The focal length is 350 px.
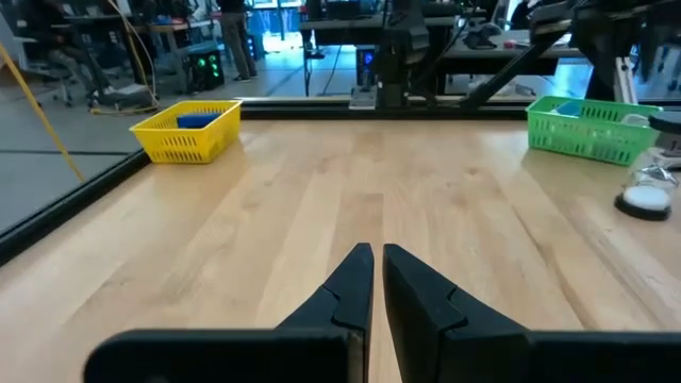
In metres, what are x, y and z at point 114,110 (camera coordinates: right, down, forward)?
(-2.432, -0.910, 3.634)

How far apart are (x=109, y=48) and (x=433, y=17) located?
3.92 metres

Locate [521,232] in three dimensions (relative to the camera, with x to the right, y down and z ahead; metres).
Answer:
(0.175, 0.036, 0.335)

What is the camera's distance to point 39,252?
333 mm

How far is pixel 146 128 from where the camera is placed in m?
0.49

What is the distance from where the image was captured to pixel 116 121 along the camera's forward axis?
3402 millimetres

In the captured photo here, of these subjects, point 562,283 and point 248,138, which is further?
point 248,138

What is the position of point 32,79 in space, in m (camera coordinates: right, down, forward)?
(-3.637, -1.364, 4.000)

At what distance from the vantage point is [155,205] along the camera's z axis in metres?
0.40

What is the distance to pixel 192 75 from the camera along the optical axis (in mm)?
3807

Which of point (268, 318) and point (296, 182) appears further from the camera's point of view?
point (296, 182)

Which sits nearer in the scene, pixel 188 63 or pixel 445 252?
pixel 445 252

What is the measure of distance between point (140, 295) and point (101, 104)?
13.909 feet

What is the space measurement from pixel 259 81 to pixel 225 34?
2.136 feet

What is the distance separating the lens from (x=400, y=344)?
0.09m

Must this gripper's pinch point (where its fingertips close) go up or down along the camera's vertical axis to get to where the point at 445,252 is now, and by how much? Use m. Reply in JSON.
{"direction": "down", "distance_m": 0.033}

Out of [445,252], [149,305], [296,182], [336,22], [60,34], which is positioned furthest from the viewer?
[60,34]

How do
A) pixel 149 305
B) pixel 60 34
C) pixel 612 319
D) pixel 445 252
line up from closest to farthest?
pixel 612 319
pixel 149 305
pixel 445 252
pixel 60 34

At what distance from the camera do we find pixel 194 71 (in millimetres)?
3789

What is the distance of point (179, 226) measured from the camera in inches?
14.40

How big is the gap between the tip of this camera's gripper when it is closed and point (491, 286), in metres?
0.20

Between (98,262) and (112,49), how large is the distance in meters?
4.23

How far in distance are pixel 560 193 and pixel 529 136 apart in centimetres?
13.8

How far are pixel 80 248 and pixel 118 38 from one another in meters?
4.13

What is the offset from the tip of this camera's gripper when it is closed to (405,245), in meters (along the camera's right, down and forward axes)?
(0.049, 0.028, 0.216)

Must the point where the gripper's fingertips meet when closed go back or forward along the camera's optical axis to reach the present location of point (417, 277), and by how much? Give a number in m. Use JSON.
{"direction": "back", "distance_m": 0.029}

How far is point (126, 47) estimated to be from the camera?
3.56 meters
